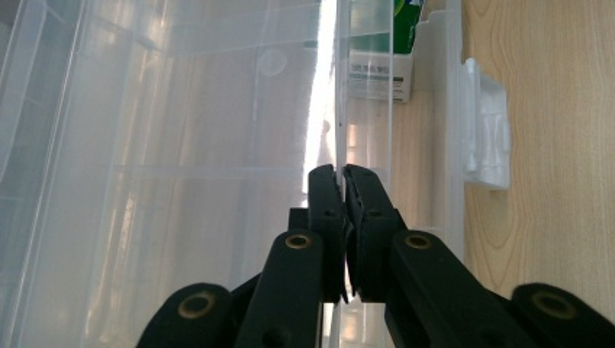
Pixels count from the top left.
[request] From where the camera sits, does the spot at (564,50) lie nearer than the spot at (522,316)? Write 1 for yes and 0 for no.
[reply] 0
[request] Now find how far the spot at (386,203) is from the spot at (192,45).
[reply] 238 millimeters
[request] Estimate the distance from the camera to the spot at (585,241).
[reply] It's about 219 millimeters away.
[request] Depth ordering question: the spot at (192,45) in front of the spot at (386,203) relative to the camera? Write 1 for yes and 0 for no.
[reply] 0
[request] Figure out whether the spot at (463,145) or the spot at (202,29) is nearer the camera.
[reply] The nearer one is the spot at (463,145).
